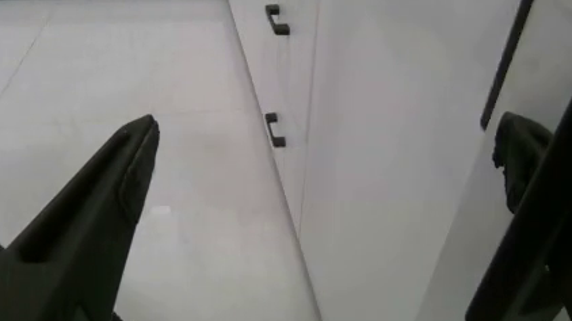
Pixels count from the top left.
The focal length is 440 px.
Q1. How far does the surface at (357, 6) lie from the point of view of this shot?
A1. approximately 36.5 centimetres

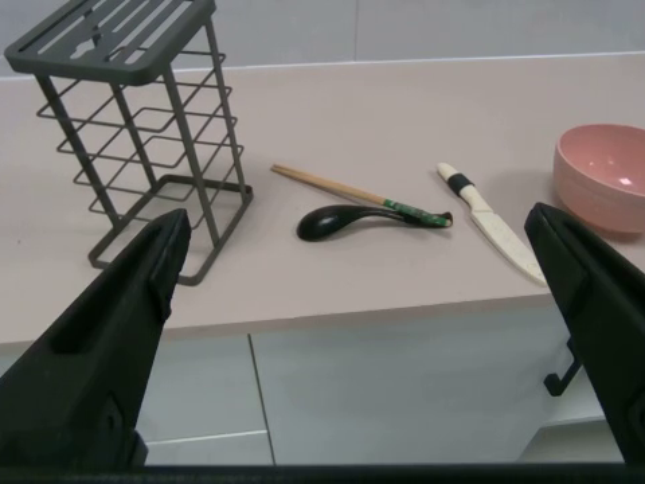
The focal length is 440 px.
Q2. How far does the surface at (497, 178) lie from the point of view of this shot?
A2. approximately 53.2 centimetres

